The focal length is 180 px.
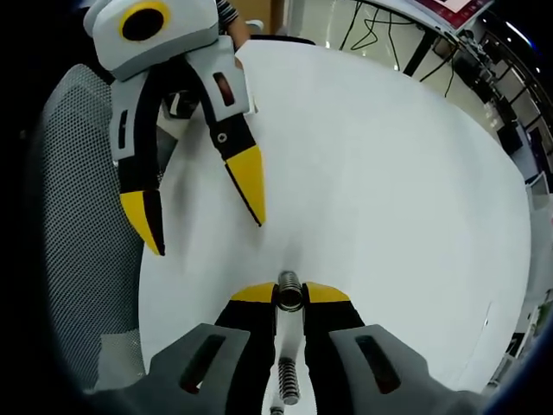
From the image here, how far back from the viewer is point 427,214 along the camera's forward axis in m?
0.167

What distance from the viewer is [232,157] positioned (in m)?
0.103

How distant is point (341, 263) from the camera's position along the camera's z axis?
153 millimetres

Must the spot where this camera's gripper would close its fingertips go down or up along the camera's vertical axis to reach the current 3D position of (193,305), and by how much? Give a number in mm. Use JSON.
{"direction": "down", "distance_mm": 32}

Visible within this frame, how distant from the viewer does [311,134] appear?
18.7 cm

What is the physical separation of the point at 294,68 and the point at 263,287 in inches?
11.20

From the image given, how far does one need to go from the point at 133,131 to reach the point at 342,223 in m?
0.180

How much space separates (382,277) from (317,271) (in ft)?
0.221

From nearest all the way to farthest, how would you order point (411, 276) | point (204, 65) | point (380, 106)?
point (204, 65), point (411, 276), point (380, 106)

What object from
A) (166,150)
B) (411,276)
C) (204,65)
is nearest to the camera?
(204,65)

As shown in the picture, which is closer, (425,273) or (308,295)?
(308,295)

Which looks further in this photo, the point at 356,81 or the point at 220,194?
the point at 356,81

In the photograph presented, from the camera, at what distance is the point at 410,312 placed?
0.137 metres

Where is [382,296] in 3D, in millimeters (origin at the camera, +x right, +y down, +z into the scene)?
(97, 89, 144)

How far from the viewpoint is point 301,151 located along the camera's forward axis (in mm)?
181

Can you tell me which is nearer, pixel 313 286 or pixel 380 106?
pixel 313 286

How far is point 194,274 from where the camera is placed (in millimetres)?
147

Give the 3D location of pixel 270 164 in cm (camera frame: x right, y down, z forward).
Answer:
(-1.2, -4.0, 17.7)

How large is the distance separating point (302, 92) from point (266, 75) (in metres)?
0.064

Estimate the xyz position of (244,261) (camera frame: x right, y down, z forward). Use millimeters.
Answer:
(-34, 49, 152)

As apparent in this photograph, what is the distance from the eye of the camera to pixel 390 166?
181mm

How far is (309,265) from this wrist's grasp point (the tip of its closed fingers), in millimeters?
34

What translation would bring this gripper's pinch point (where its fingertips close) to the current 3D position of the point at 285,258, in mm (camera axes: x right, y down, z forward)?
(-2, -17, 28)

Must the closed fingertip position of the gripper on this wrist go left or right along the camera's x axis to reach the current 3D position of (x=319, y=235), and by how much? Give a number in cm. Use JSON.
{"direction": "right", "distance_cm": 2.8}

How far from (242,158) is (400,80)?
347 millimetres

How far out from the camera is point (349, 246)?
157mm

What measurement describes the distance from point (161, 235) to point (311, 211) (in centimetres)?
12.9
